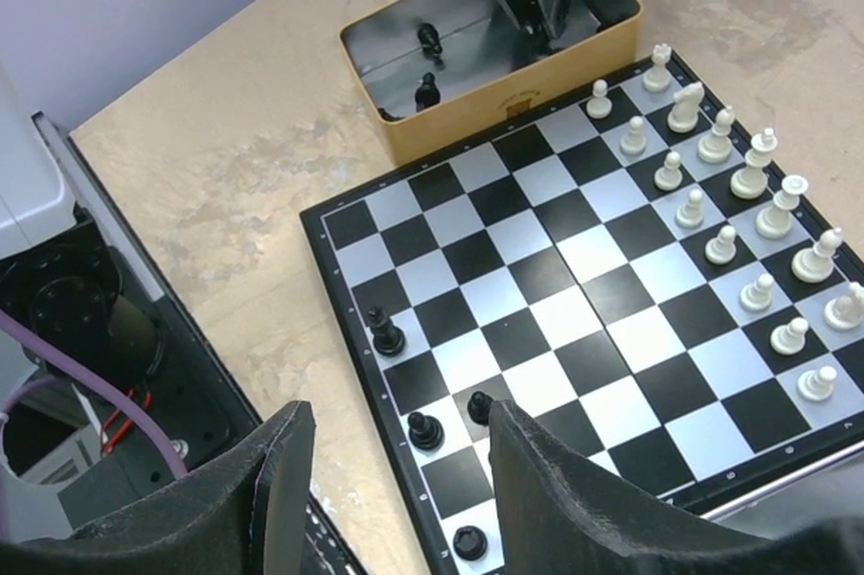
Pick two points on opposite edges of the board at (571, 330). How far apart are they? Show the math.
Actual size: about 28.2 cm
Edge pixels: (374, 417), (825, 220)
Size in the image = sqrt((825 - 374)^2 + (417 - 220)^2) = 492 px
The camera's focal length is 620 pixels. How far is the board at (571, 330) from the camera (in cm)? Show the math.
Depth = focal length * actual size / size in the image = 620 * 28.2 / 492 = 35.5 cm
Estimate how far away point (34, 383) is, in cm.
42.7
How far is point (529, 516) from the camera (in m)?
0.099
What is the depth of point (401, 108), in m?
0.466
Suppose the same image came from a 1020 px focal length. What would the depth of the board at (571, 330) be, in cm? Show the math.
Depth = focal length * actual size / size in the image = 1020 * 28.2 / 492 = 58.5 cm
